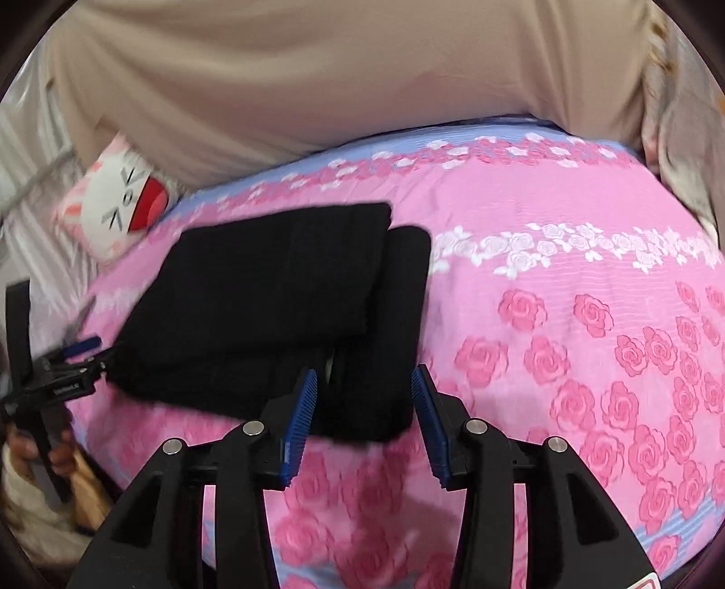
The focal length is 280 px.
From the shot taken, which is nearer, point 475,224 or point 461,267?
point 461,267

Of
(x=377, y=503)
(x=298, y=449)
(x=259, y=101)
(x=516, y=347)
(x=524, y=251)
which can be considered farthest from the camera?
(x=259, y=101)

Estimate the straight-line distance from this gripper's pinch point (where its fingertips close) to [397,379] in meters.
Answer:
0.020

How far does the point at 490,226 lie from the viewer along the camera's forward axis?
0.246 meters

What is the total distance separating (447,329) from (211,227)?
0.917 feet

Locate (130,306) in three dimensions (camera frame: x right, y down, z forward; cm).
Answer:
(-40.0, 0.5, 35.1)

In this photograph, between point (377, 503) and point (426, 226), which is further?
point (426, 226)

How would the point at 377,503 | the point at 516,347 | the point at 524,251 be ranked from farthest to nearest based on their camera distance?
the point at 524,251 > the point at 516,347 > the point at 377,503

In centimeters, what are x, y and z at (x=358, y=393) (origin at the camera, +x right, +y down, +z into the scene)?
(-0.4, 4.6, 13.9)

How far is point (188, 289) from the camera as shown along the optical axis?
214 mm

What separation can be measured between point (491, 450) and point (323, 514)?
10.4 centimetres

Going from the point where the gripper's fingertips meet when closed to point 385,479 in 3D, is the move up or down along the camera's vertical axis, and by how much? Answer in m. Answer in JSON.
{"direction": "down", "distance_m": 0.054}

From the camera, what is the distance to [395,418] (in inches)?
5.34

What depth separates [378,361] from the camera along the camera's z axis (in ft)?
0.482

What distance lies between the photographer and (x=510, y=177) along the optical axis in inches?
12.14

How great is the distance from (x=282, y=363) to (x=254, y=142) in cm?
60.0

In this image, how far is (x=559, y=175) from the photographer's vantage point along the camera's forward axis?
293 millimetres

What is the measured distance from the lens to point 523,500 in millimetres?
96

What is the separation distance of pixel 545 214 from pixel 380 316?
0.221 metres

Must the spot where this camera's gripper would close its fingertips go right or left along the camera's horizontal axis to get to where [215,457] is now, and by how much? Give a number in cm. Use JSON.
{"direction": "left", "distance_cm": 4.6}

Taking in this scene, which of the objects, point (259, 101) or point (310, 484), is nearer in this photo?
point (310, 484)

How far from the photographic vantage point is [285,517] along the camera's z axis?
0.116 metres

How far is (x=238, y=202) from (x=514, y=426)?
585mm

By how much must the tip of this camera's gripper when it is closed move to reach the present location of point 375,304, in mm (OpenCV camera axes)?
(5, -36, 39)

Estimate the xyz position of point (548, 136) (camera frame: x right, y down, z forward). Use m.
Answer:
(0.354, -0.323, 0.379)

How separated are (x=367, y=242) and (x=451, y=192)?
17.9 cm

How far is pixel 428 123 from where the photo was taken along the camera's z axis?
0.471 metres
